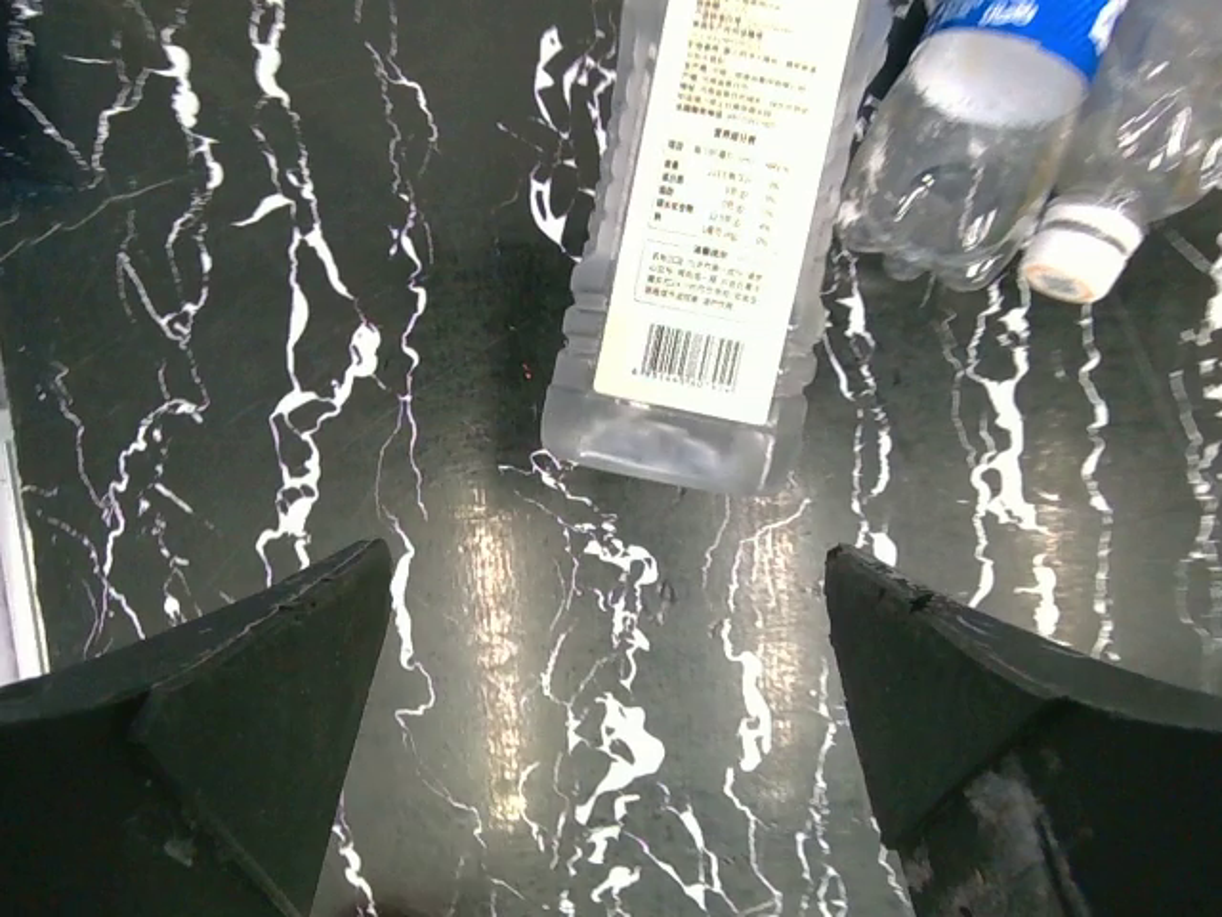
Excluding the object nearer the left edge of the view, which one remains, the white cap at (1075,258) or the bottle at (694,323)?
the white cap
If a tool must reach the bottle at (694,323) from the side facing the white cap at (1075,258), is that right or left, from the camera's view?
right
